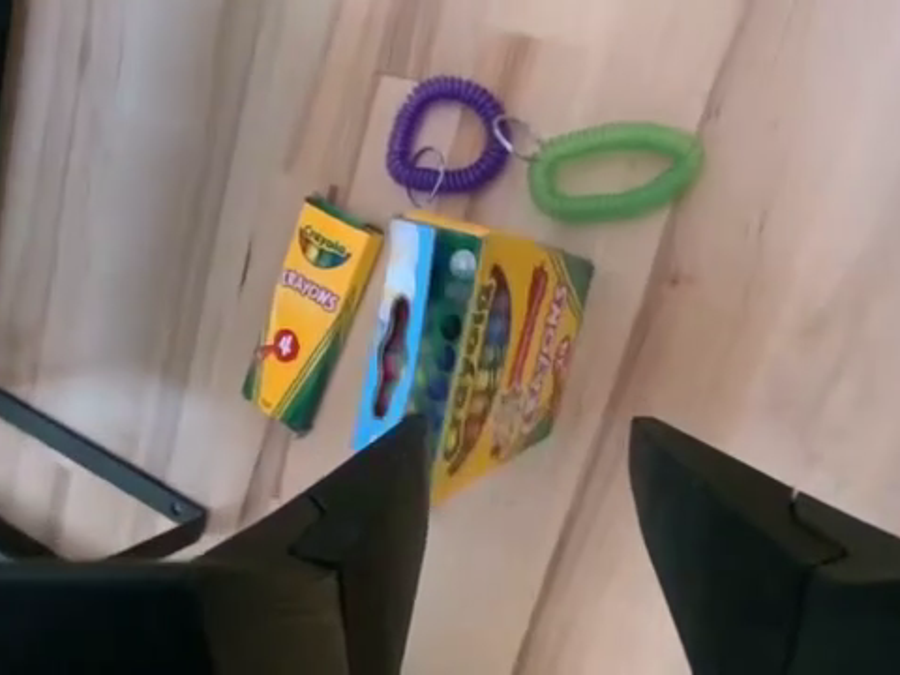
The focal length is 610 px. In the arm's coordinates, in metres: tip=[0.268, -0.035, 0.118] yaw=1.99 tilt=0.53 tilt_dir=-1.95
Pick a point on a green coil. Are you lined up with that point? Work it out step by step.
Green coil: at (627, 137)
Where the gripper would land: (637, 399)
Offset right in the picture ≈ 0.001 m
Offset up in the picture ≈ 0.095 m
Picture right, in the arm's axes = (cos(yaw), sin(yaw)) = (cos(1.99), sin(1.99)) = (-0.407, 0.913)
Picture up, in the arm's axes = (-sin(yaw), cos(yaw)) = (-0.913, -0.407)
Move = offset right * picture right + offset up * picture up = 0.001 * (-0.407, 0.913) + 0.095 * (-0.913, -0.407) = (-0.087, -0.038) m
Target = tip + move = (0.268, -0.035) + (-0.087, -0.038) = (0.181, -0.073) m
Distance to move = sqrt((-0.087)^2 + (-0.038)^2) = 0.095 m
Lined up (within 0.02 m)? 0.095 >= 0.02, so no
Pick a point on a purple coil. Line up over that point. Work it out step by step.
Purple coil: at (443, 87)
Where the gripper would land: (637, 399)
Offset right in the picture ≈ -0.072 m
Offset up in the picture ≈ 0.125 m
Picture right, in the arm's axes = (cos(yaw), sin(yaw)) = (cos(1.99), sin(1.99)) = (-0.407, 0.913)
Picture up, in the arm's axes = (-sin(yaw), cos(yaw)) = (-0.913, -0.407)
Move = offset right * picture right + offset up * picture up = -0.072 * (-0.407, 0.913) + 0.125 * (-0.913, -0.407) = (-0.085, -0.117) m
Target = tip + move = (0.268, -0.035) + (-0.085, -0.117) = (0.183, -0.152) m
Distance to move = sqrt((-0.085)^2 + (-0.117)^2) = 0.145 m
Lined up before the move (within 0.02 m)? 0.145 >= 0.02, so no
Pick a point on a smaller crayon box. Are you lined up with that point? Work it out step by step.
Smaller crayon box: at (334, 246)
Where the gripper would land: (637, 399)
Offset right in the picture ≈ -0.121 m
Offset up in the picture ≈ 0.064 m
Picture right, in the arm's axes = (cos(yaw), sin(yaw)) = (cos(1.99), sin(1.99)) = (-0.407, 0.913)
Picture up, in the arm's axes = (-sin(yaw), cos(yaw)) = (-0.913, -0.407)
Move = offset right * picture right + offset up * picture up = -0.121 * (-0.407, 0.913) + 0.064 * (-0.913, -0.407) = (-0.009, -0.137) m
Target = tip + move = (0.268, -0.035) + (-0.009, -0.137) = (0.259, -0.172) m
Distance to move = sqrt((-0.009)^2 + (-0.137)^2) = 0.137 m
Lined up (within 0.02 m)? 0.137 >= 0.02, so no
